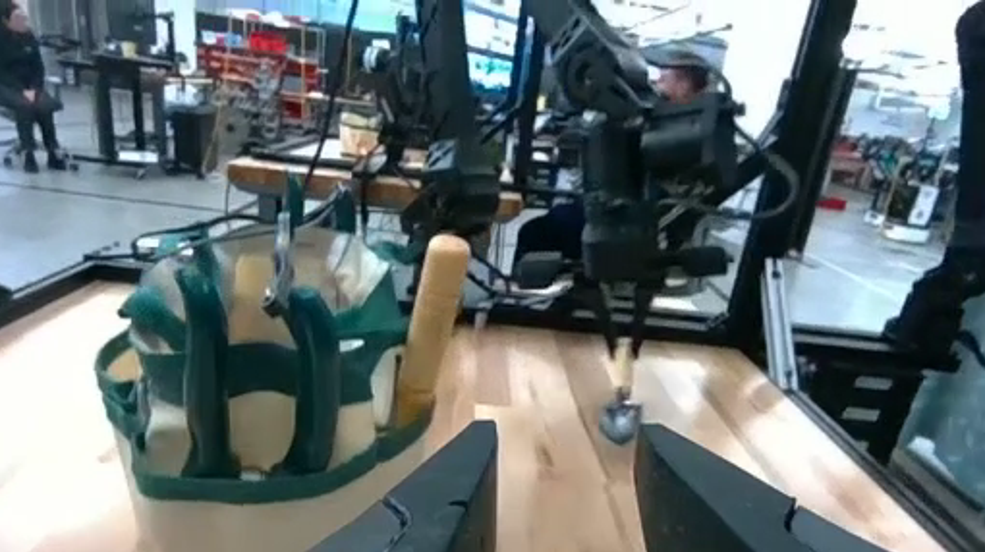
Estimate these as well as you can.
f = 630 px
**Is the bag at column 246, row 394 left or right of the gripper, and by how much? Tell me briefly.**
0.101 metres to the left, roughly.

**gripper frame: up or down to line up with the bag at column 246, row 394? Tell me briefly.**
It's down.

